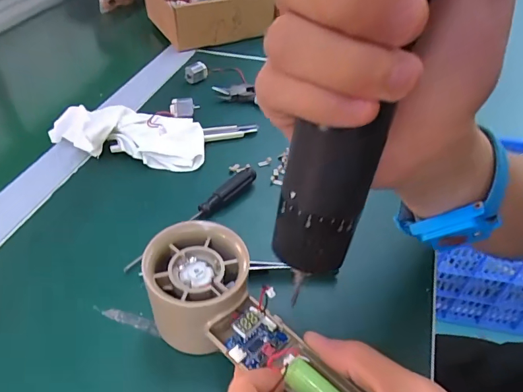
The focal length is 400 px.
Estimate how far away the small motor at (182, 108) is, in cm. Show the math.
Endpoints: (169, 107), (199, 107)
Actual span ≈ 3.2 cm
Apparent span = 199 - 169 = 30 px
Depth = focal length * actual span / apparent span = 400 * 3.2 / 30 = 42.7 cm
